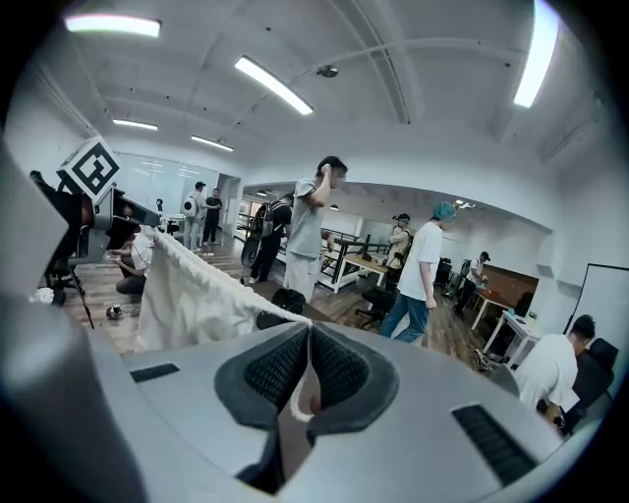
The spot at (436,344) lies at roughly 1.61 meters from the camera.
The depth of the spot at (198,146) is 3.40 meters.
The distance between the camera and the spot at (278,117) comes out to 2.88 meters.
